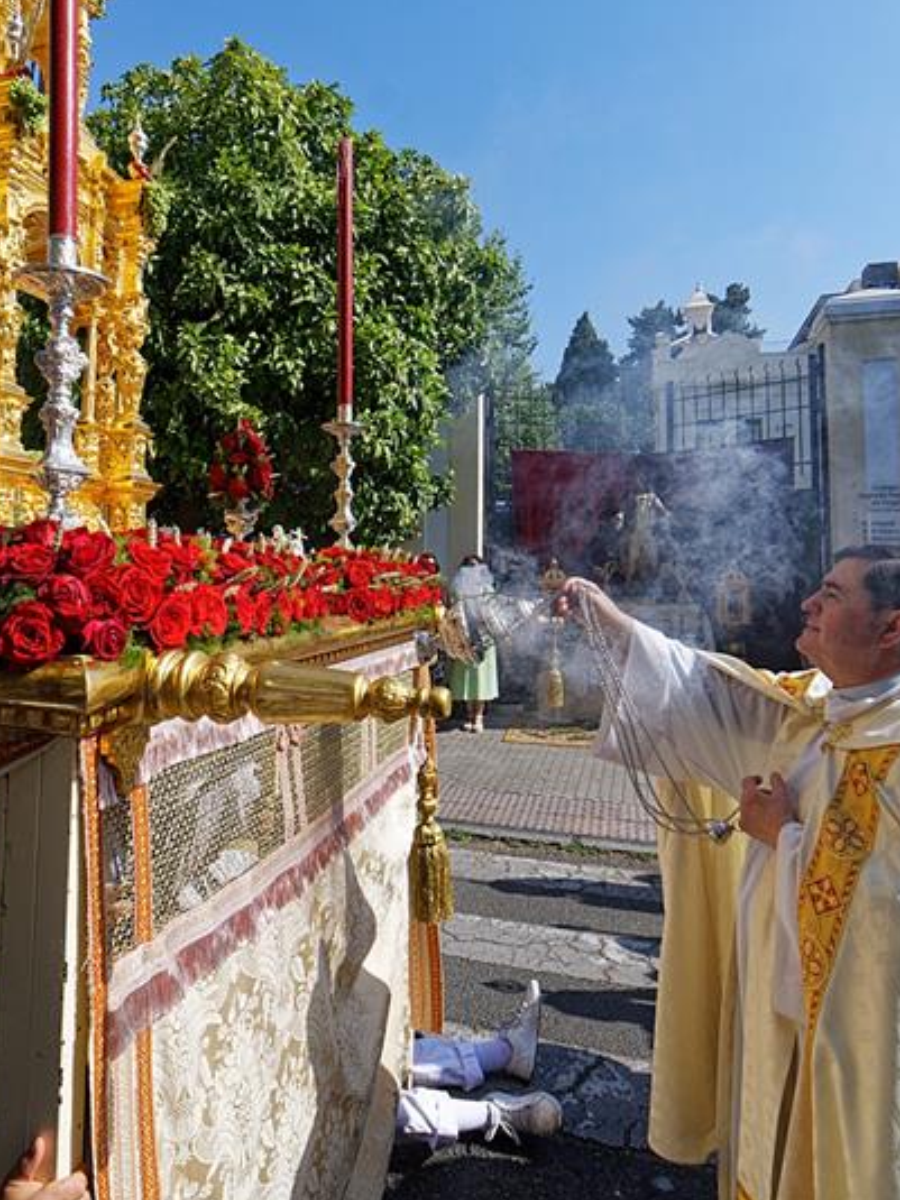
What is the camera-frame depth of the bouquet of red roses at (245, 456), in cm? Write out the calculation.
Opposite edges: (241, 417), (241, 502)
Actual size across the view ≈ 33.2 cm
Size in pixels = 502 - 417 = 85 px
Focal length ≈ 900 px
Depth = focal length * actual size / size in pixels = 900 * 33.2 / 85 = 351.5 cm
